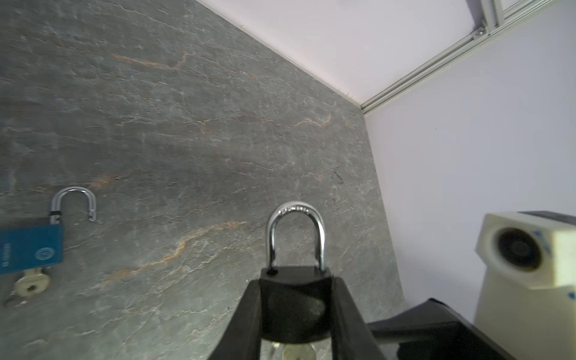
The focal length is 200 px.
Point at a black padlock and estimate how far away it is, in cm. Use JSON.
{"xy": [295, 288], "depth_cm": 8.5}
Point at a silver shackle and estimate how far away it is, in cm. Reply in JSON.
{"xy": [298, 206], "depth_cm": 8.9}
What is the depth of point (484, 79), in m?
0.560
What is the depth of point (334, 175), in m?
0.531
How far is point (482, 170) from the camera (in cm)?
53.8
